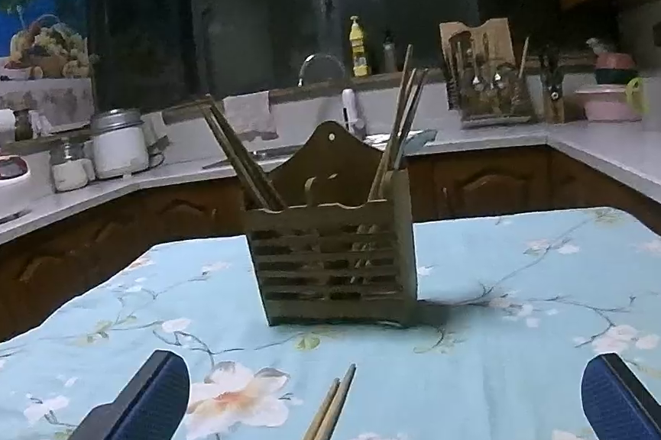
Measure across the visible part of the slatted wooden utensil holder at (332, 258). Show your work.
Actual size ~ 19.1 cm
Opposite edges: (329, 122), (330, 320)
Apparent size = sqrt((330 - 329)**2 + (320 - 122)**2) = 198 px
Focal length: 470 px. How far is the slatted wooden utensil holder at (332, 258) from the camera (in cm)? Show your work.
Distance = focal length * actual size / apparent size = 470 * 19.1 / 198 = 45.3 cm
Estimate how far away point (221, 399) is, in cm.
32.3
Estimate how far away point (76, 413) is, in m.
0.297
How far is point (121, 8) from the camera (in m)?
2.127
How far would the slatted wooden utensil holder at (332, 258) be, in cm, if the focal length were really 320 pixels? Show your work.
Distance = focal length * actual size / apparent size = 320 * 19.1 / 198 = 30.9 cm
